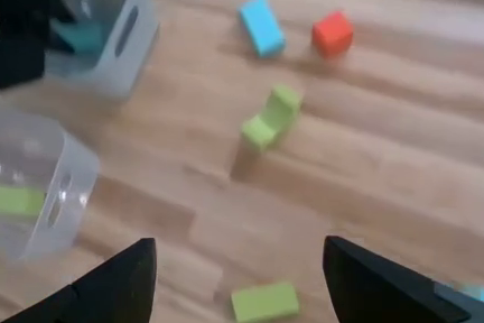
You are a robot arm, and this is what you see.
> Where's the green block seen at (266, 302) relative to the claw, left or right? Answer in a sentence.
Aligning the TCP with the green block seen at (266, 302) requires a shift to the right.
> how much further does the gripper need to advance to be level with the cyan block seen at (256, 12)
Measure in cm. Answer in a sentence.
The fingertips would draw level with the cyan block seen at (256, 12) after a forward move of 34.5 cm.
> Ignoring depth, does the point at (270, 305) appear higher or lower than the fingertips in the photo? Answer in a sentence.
In the photo, the point at (270, 305) appears lower than the fingertips.
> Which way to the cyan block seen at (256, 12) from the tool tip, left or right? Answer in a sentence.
To grasp the cyan block seen at (256, 12), the jaws have to slide right.
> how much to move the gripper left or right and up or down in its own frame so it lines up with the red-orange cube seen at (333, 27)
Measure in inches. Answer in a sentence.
Move the gripper 4.4 in to the right and 3.1 in up.
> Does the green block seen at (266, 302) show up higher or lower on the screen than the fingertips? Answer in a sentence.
The green block seen at (266, 302) is lower in the frame.
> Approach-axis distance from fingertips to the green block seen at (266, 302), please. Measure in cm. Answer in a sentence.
Measured along the approach axis, the fingertips are short of the green block seen at (266, 302) by 19.2 cm.
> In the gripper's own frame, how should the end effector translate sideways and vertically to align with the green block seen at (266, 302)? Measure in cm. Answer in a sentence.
Move the gripper 4.2 cm to the right and 16.8 cm down.
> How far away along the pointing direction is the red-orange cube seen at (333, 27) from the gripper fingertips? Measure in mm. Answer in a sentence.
The forward offset of the red-orange cube seen at (333, 27) from the gripper's fingertips along the gripper's pointing direction is 300 mm.
